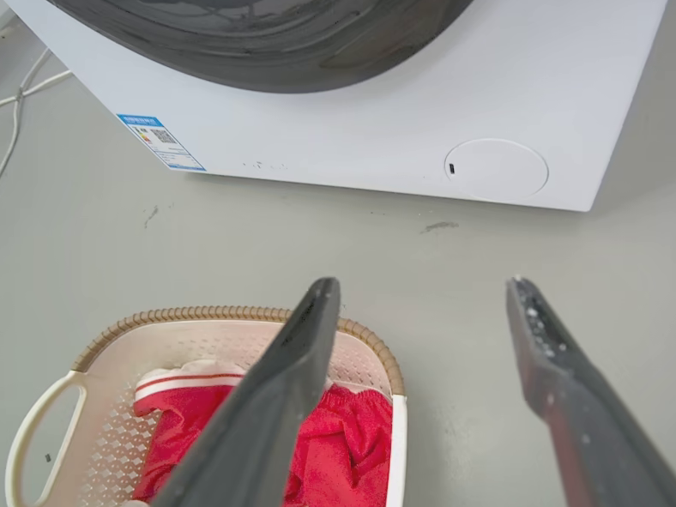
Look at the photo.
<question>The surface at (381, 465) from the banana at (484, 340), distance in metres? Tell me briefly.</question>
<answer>I don't see the banana anywhere in the frame.</answer>
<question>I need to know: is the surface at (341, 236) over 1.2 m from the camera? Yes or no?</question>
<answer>no</answer>
